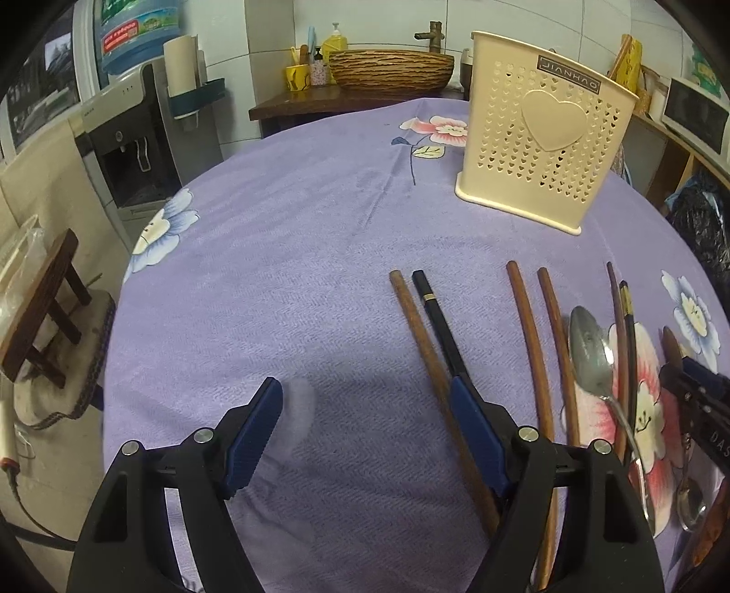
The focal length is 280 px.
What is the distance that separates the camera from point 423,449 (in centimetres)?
10.8

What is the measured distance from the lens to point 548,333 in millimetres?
143

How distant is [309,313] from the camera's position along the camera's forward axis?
0.15 m

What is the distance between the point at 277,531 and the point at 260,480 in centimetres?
2.4

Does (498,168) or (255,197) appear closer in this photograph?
(498,168)

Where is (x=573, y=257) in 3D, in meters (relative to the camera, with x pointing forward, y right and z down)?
(0.185, 0.173, -0.040)

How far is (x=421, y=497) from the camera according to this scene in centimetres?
9.5

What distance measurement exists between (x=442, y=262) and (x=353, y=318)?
0.07 meters

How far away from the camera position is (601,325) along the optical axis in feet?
0.47

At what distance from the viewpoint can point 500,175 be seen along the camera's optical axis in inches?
7.86

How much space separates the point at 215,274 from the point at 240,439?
13.6 centimetres

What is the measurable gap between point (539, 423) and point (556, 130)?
0.20 m

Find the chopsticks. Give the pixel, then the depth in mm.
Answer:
(426, 346), 136 mm

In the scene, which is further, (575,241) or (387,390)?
(575,241)

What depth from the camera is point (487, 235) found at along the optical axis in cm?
19.7

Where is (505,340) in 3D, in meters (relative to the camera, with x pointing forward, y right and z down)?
(0.141, 0.077, 0.019)

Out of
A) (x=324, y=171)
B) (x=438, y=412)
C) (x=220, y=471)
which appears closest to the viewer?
(x=220, y=471)

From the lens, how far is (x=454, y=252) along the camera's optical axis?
184 millimetres
